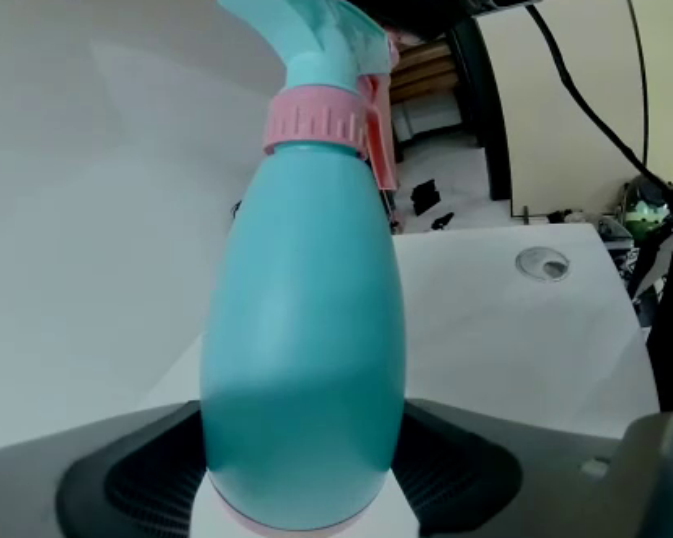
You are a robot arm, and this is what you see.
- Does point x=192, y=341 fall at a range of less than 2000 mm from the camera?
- yes
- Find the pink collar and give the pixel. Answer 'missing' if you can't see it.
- x=312, y=119
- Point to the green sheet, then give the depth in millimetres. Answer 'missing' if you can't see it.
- missing
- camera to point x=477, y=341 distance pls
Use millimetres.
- around 217 mm
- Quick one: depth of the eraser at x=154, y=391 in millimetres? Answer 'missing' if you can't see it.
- missing
